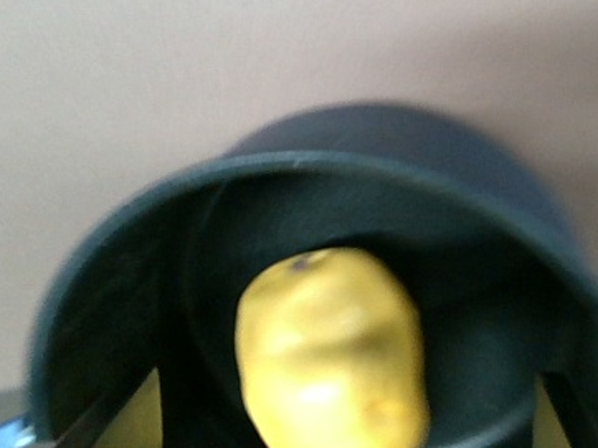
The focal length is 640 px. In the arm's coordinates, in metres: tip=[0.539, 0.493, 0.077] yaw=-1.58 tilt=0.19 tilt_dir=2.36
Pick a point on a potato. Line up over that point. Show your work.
Potato: at (332, 364)
Where the gripper would land: (374, 318)
Offset right in the picture ≈ -0.011 m
Offset up in the picture ≈ -0.008 m
Picture right, in the arm's axes = (cos(yaw), sin(yaw)) = (cos(-1.58), sin(-1.58)) = (-0.009, -1.000)
Picture up, in the arm's axes = (-sin(yaw), cos(yaw)) = (1.000, -0.009)
Move = offset right × picture right + offset up × picture up = -0.011 × (-0.009, -1.000) + (-0.008) × (1.000, -0.009) = (-0.008, 0.011) m
Goal = tip + move = (0.539, 0.493) + (-0.008, 0.011) = (0.531, 0.504) m
Length of the move = √((-0.008)² + 0.011²) = 0.014 m
Lined up before the move (within 0.02 m)? 0.014 < 0.02, so yes
